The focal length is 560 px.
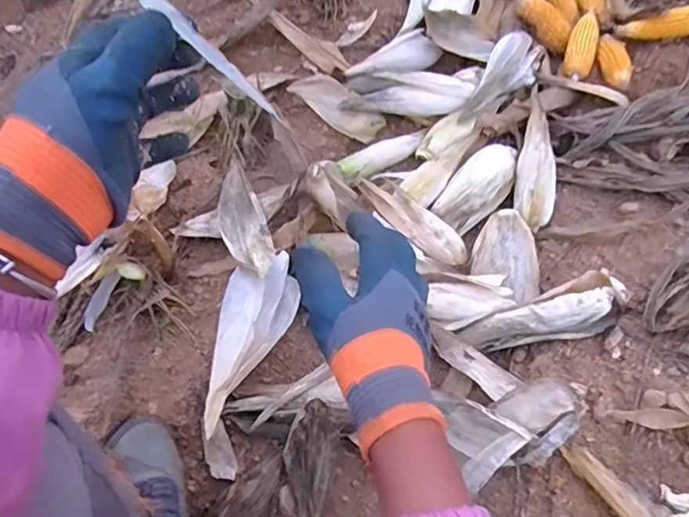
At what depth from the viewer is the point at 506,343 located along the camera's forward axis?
0.765 meters

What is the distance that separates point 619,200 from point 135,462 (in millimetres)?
762

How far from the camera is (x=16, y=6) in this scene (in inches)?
44.72

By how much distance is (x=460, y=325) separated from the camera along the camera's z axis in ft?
2.499

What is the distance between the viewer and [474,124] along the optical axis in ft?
2.926

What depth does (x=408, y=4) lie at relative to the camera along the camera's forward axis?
1.027 metres

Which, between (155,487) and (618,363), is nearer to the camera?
(155,487)

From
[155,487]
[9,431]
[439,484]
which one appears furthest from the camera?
[155,487]

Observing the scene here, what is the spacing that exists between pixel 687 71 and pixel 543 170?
1.061 ft

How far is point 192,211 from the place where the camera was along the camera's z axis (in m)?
0.821

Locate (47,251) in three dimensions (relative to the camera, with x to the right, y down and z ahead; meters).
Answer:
(-0.147, -0.003, 0.276)

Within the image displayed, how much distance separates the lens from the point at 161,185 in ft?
2.581

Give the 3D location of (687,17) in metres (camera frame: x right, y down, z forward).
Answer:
(0.571, -0.400, 0.925)

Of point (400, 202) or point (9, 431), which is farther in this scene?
point (400, 202)

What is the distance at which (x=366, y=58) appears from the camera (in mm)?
934

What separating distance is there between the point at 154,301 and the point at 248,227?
158 mm

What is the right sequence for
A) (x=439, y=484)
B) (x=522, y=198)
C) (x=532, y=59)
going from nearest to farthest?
1. (x=439, y=484)
2. (x=522, y=198)
3. (x=532, y=59)

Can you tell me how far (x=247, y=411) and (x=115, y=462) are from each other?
0.160m

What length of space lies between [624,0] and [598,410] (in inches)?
30.50

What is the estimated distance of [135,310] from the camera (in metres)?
0.718

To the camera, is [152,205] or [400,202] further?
[400,202]

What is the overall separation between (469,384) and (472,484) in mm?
142

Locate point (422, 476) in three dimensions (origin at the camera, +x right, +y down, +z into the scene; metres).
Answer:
(0.043, 0.119, 0.305)
